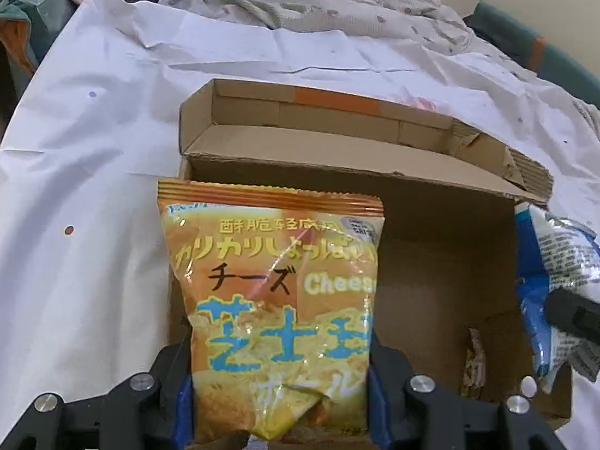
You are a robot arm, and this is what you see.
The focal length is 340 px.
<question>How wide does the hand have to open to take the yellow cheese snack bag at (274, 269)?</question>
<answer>Around 5.2 cm.</answer>
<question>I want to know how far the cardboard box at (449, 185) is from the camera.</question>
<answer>Around 19.8 cm.</answer>
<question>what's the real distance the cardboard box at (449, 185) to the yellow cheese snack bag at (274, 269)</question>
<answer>Around 15.9 cm.</answer>
